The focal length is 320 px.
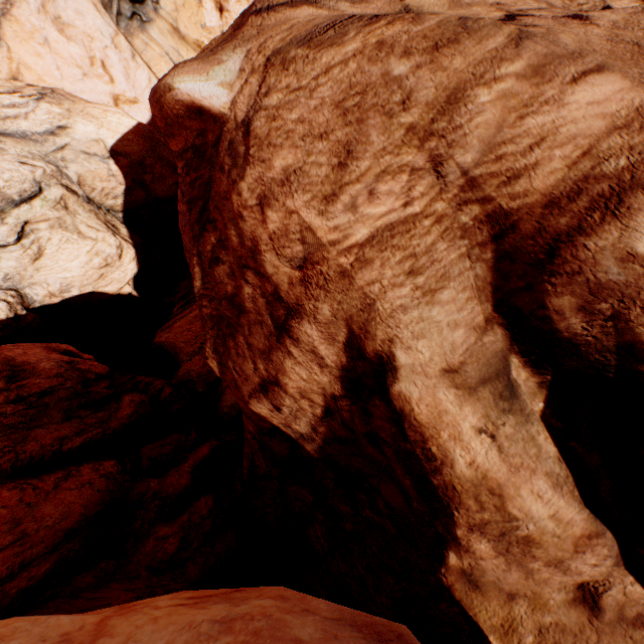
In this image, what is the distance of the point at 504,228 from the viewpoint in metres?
3.95

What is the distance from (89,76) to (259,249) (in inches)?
607

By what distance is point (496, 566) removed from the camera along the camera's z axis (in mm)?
4395

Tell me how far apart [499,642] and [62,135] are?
1658cm

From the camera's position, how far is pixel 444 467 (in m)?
4.15

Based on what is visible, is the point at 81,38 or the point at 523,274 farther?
the point at 81,38

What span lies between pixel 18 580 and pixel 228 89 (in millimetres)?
9902

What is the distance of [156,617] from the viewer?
9.90ft

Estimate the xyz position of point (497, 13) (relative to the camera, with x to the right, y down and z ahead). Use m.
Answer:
(2.94, -5.16, 5.39)

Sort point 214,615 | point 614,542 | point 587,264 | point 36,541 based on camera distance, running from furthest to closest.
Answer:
point 36,541 > point 614,542 > point 587,264 > point 214,615

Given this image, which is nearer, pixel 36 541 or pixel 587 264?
pixel 587 264

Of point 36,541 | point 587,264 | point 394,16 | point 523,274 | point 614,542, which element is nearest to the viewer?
point 587,264

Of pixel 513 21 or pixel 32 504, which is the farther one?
pixel 32 504

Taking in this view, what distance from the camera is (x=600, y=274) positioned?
338cm

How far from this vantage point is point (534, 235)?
3.72 metres

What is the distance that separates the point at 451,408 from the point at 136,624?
154 inches

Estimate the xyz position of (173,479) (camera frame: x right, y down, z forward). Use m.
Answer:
(-4.16, 4.41, 9.02)

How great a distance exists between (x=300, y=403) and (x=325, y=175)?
382 centimetres

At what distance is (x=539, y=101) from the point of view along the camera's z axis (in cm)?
387

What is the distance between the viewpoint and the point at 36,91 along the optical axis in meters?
11.1

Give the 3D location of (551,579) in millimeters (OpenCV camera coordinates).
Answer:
(3174, 3549, 4445)

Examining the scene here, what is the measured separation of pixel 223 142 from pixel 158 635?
20.0 feet

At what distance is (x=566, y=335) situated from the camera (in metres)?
3.58
